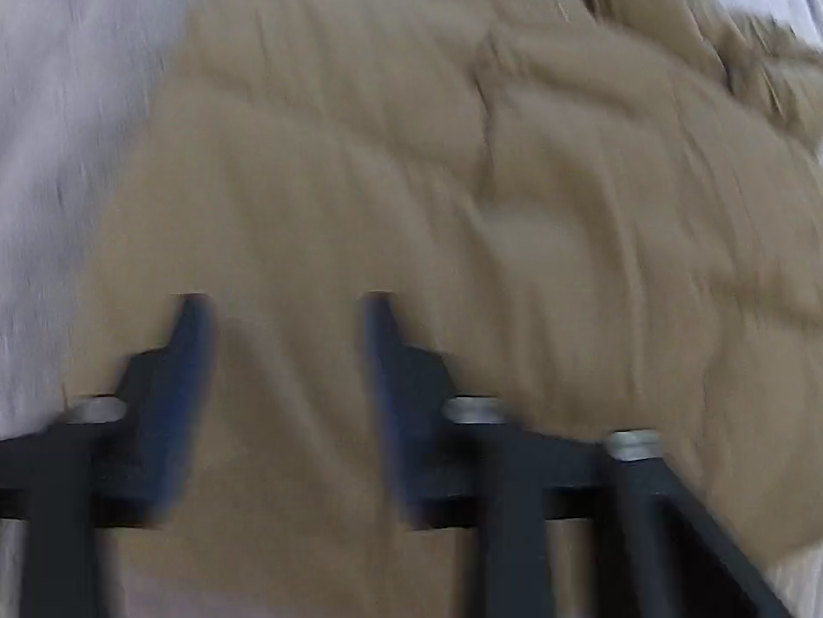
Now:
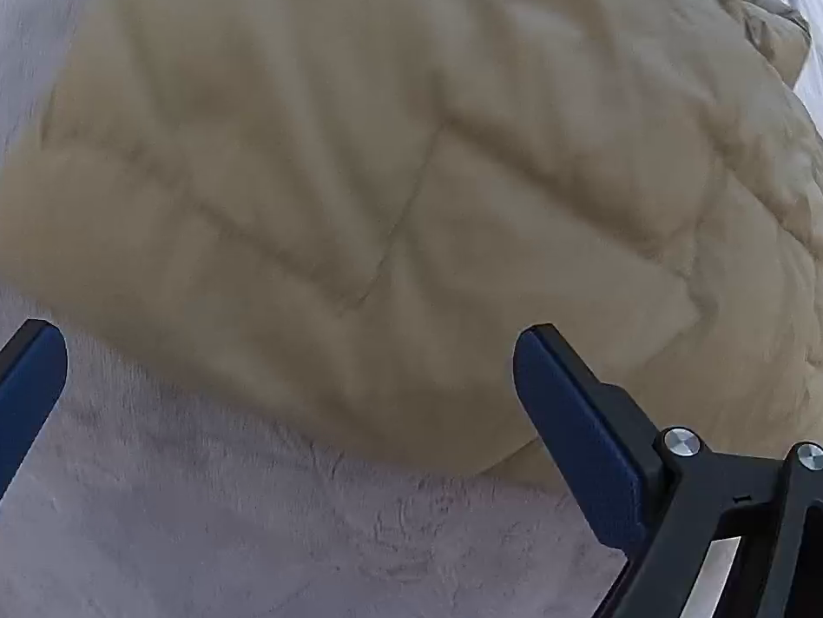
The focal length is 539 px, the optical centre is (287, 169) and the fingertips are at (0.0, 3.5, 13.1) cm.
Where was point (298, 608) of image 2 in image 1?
out of view
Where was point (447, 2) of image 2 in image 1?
[436, 255]
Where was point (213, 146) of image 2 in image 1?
[216, 438]
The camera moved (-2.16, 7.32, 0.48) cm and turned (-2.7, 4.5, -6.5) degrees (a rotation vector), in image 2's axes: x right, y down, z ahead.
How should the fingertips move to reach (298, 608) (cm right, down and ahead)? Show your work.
Match in image 1: out of view, so can't triangulate
Estimated depth ≈ 14.0 cm
Right of the camera ≈ 0.4 cm
Down from the camera ≈ 15.1 cm
Offset = (right, down, depth) − fingertips = (0.4, 15.1, 14.0) − (0.0, 3.5, 13.1) = (0.4, 11.6, 0.9) cm
Is that point where the fingertips would close? no
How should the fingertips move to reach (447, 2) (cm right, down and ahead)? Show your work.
Match in image 1: (436, 255)
Lens distortion: small
Corrected for the turn = (436, 255) rotated by (2.7, -4.5, 6.5) degrees = (382, 241)
Disparity in y = 241 − 2 = 239 px
Pixels from centre = 241 − 169 = 72 px
Depth = (focal length × move down − pixels from centre × move ahead) ÷ disparity = (539 × 7.32 − 72 × 0.48) ÷ 239 = (3945.48 − 34.56) ÷ 239 = 3910.92 ÷ 239 = 16.4 cm
Right of the camera ≈ 5.2 cm
Down from the camera ≈ -5.4 cm
Offset = (right, down, depth) − fingertips = (5.2, -5.4, 16.4) − (0.0, 3.5, 13.1) = (5.2, -8.9, 3.3) cm
Is that point where the fingertips would close? no
